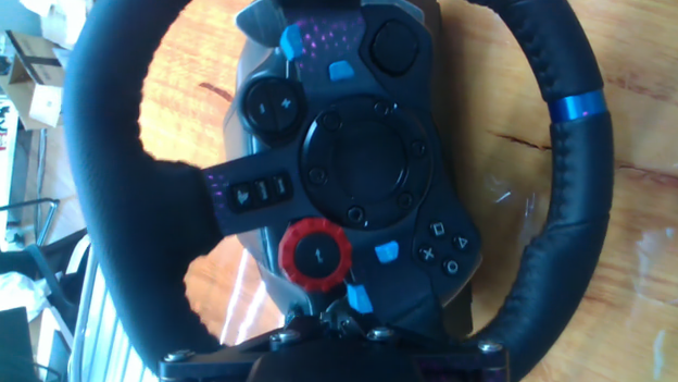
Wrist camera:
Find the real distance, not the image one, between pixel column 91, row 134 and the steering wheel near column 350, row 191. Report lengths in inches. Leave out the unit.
4.4
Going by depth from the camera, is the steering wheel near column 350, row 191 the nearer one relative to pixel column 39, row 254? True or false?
True.
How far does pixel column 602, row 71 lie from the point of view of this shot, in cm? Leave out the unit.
31.7
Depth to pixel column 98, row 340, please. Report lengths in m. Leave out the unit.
0.752
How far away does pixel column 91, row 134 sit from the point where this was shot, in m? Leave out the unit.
0.192
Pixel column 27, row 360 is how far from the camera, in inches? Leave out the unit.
40.4
